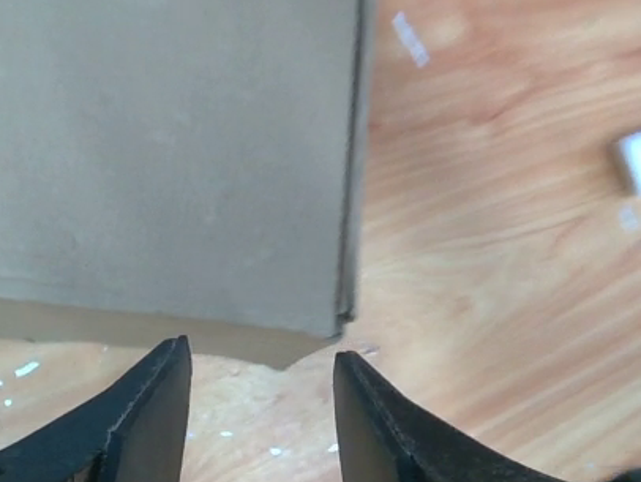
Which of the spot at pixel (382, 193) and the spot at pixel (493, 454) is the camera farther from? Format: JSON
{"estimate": "spot at pixel (382, 193)"}

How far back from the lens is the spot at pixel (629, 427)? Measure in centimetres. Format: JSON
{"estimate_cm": 30.4}

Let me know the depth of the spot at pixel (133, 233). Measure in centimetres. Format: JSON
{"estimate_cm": 17.6}

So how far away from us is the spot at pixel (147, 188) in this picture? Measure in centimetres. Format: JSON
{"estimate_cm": 18.0}

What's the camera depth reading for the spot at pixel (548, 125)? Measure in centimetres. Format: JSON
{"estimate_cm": 31.9}

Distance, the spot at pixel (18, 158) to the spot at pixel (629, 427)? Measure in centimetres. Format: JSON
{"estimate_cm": 29.3}

